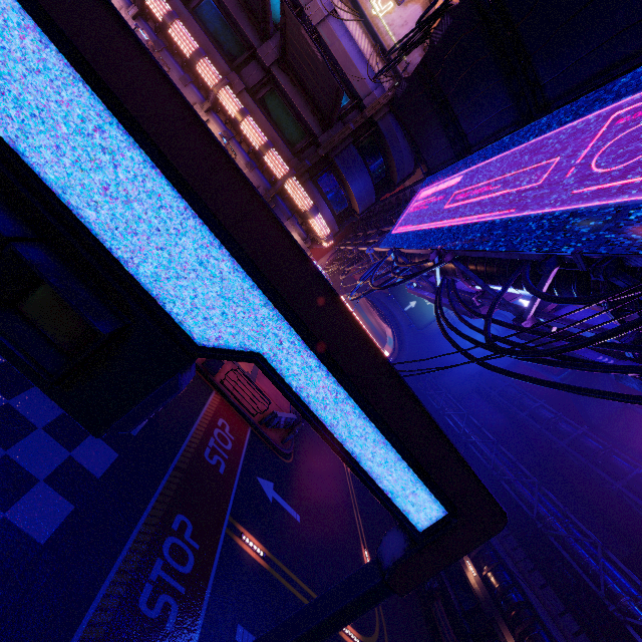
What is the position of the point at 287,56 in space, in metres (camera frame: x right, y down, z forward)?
(-1.65, -12.99, 15.78)

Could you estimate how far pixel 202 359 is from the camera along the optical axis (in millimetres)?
16156

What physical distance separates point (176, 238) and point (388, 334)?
180ft

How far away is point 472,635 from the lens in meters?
20.6

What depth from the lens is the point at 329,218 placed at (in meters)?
19.4

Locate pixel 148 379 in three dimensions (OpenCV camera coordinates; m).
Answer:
(-0.99, 0.34, 1.85)

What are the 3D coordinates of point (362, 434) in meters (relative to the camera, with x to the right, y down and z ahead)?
(0.27, 0.74, 2.10)

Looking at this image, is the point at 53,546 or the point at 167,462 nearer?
the point at 53,546

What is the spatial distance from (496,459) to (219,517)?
25.3 meters

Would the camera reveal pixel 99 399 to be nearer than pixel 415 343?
Yes

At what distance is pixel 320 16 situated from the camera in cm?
1598

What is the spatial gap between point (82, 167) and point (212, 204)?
0.67 meters

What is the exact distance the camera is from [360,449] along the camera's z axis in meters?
2.12

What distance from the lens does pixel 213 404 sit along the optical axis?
577 inches

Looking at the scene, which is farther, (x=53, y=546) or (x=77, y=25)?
(x=53, y=546)

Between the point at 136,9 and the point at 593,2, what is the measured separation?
1856 cm

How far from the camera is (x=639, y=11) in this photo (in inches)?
257

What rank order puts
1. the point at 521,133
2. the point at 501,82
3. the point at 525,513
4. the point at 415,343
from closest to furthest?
the point at 521,133 → the point at 501,82 → the point at 525,513 → the point at 415,343

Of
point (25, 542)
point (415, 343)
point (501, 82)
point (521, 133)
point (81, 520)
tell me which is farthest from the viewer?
point (415, 343)

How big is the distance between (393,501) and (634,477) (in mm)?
32155

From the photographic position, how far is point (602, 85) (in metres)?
7.72

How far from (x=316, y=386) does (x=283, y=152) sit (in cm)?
1821

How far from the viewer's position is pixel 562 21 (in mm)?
7828
